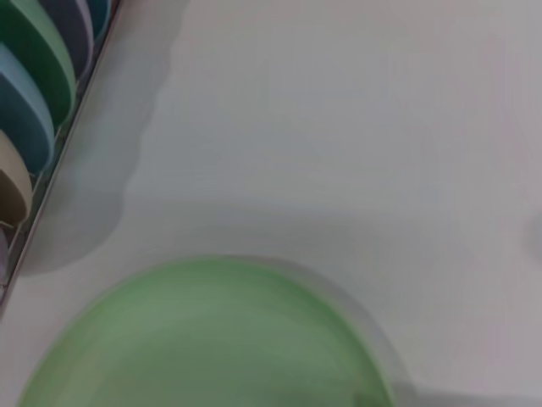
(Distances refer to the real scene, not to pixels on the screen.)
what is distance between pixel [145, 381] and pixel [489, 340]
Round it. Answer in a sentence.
The 3D distance between pixel [145, 381] and pixel [489, 340] comes to 17 cm.

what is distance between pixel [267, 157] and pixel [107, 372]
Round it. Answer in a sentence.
The 3D distance between pixel [267, 157] and pixel [107, 372] comes to 15 cm.

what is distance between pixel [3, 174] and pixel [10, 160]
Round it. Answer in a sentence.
The 3D distance between pixel [3, 174] and pixel [10, 160] comes to 1 cm.

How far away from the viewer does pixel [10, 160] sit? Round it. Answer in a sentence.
The distance between the camera and pixel [10, 160] comes out to 27 cm.

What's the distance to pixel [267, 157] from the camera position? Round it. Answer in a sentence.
Pixel [267, 157] appears at a camera distance of 31 cm.

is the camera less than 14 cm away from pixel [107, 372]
No

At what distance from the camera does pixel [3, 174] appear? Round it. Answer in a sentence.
The camera is separated from pixel [3, 174] by 26 cm.

